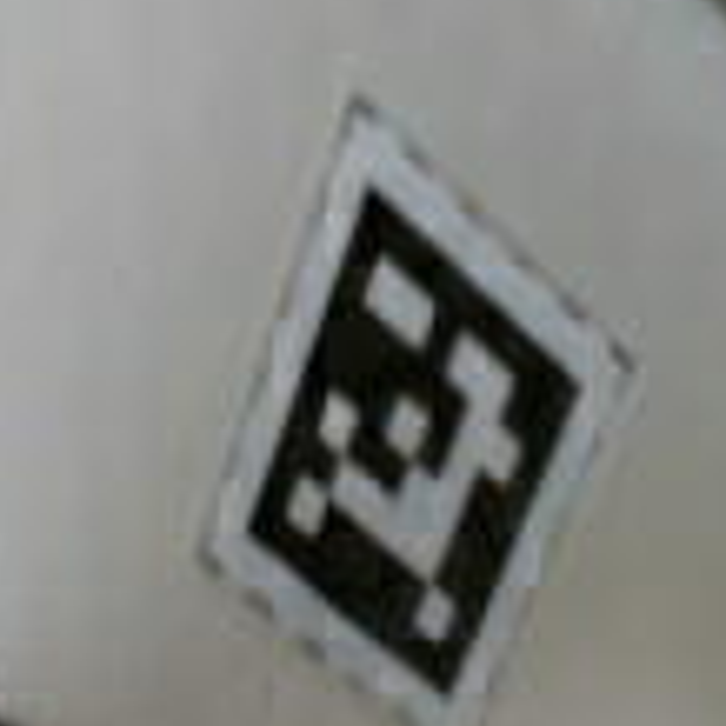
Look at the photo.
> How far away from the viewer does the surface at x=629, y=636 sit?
8.8 cm
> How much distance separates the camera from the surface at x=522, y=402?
8.2 cm
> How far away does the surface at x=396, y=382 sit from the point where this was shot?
8.1 cm
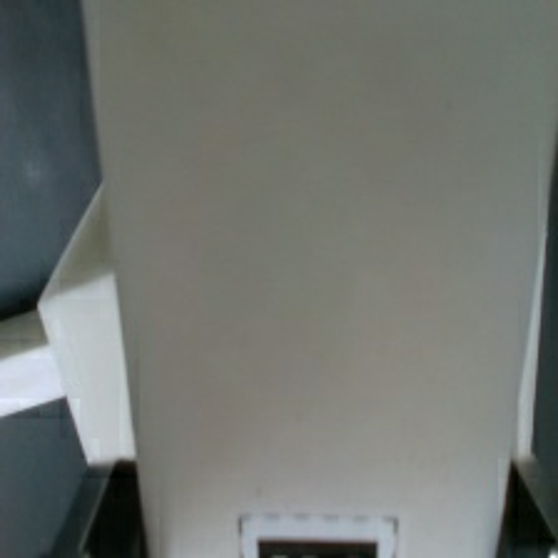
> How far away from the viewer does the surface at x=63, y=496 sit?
27.8 cm
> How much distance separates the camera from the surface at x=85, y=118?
21.3 cm
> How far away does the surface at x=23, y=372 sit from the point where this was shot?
23.4 cm
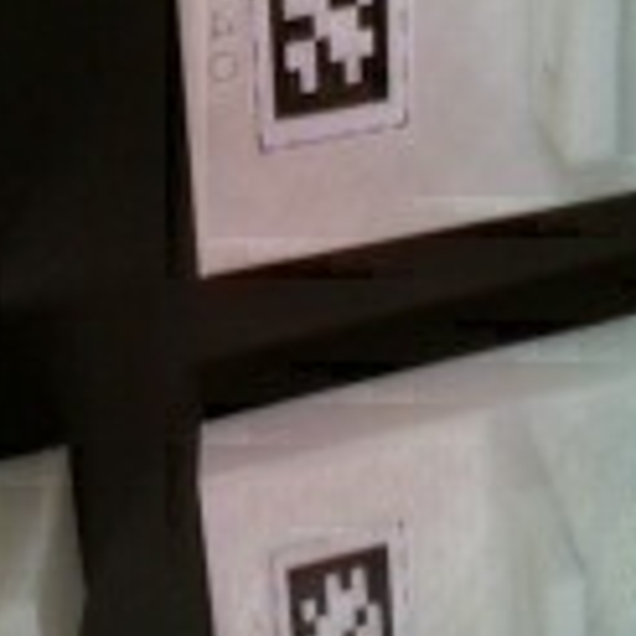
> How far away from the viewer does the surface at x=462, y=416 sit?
15.8 cm
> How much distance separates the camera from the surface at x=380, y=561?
16.3 cm
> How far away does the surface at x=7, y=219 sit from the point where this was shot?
15.1 cm
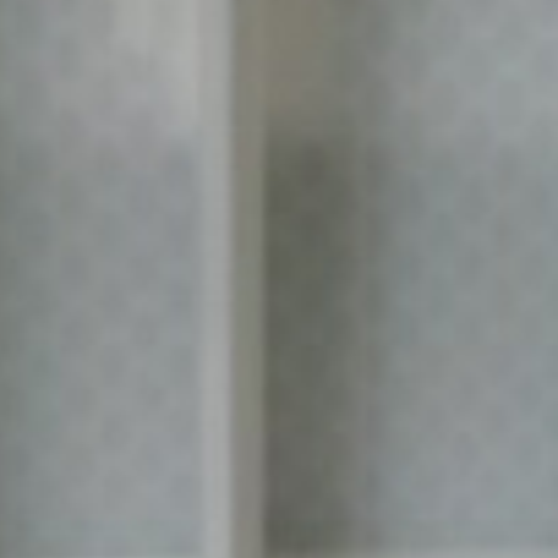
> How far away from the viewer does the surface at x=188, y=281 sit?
15.3 cm
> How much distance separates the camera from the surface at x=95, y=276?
15.4 cm
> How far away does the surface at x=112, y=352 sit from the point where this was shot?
15.6 cm
